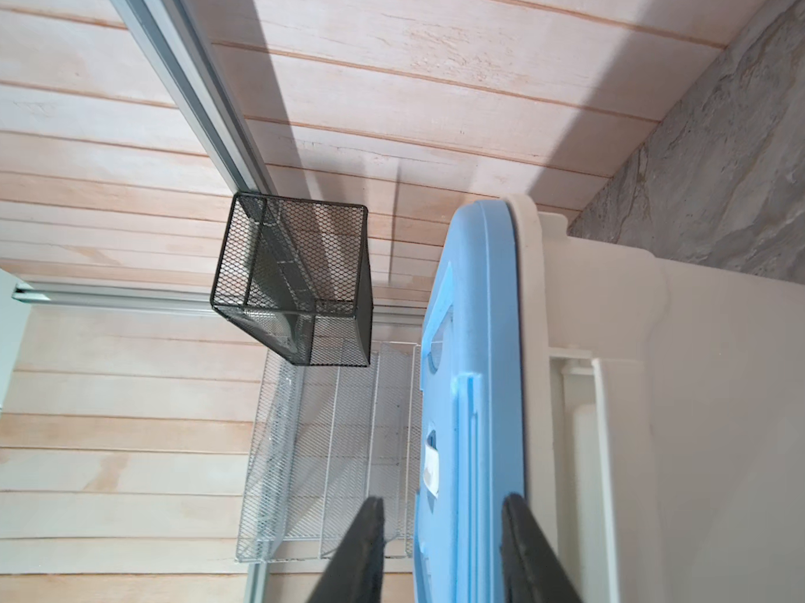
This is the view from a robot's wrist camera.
> Along the viewing direction, how far away is the blue lid? I need it in cm.
13.5 cm
> Do we move right or left to line up with the blue lid?
right
> Where is the blue lid vertically relative to where my hand is pointing, in the wrist camera image? I need it in cm.
1.6 cm up
